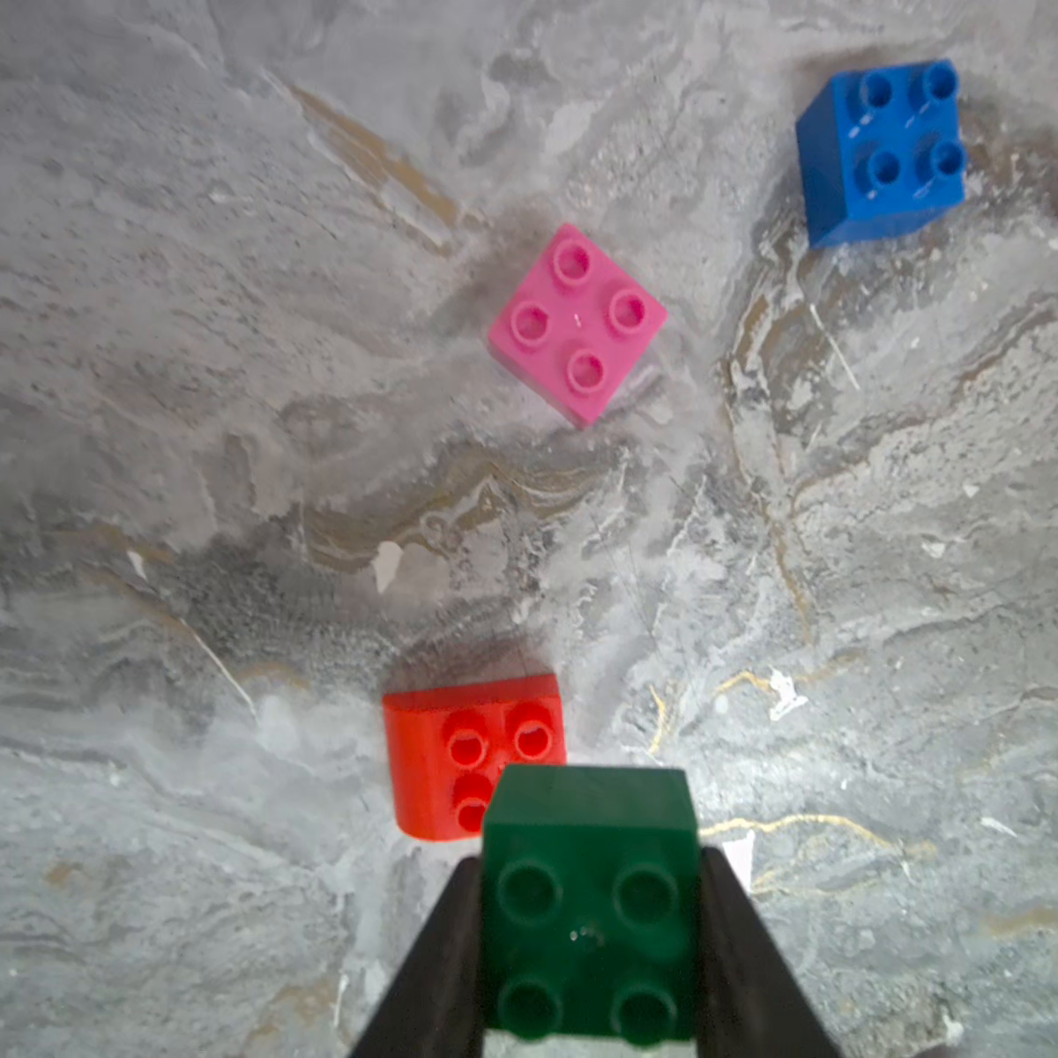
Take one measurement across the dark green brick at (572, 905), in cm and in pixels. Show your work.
Real size ≈ 3.0 cm
Opposite edges: (483, 904), (696, 907)
Size in the image = sqrt((696 - 483)^2 + (907 - 904)^2) = 213 px
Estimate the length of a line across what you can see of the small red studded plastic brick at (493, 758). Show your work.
Real size ≈ 4.4 cm
Opposite edges: (391, 771), (565, 749)
Size in the image = sqrt((565 - 391)^2 + (771 - 749)^2) = 175 px
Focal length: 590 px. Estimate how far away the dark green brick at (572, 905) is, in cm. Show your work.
Distance from the camera = focal length * real size / size in the image = 590 * 3.0 / 213 = 8.3 cm
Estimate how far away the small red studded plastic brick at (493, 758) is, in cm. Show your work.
Distance from the camera = focal length * real size / size in the image = 590 * 4.4 / 175 = 14.8 cm
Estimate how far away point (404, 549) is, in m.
0.16
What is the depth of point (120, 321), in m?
0.14
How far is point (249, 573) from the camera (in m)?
0.15
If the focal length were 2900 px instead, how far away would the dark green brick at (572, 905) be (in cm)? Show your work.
Distance from the camera = focal length * real size / size in the image = 2900 * 3.0 / 213 = 40.8 cm
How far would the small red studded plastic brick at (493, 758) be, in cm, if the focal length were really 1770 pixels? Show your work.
Distance from the camera = focal length * real size / size in the image = 1770 * 4.4 / 175 = 44.5 cm
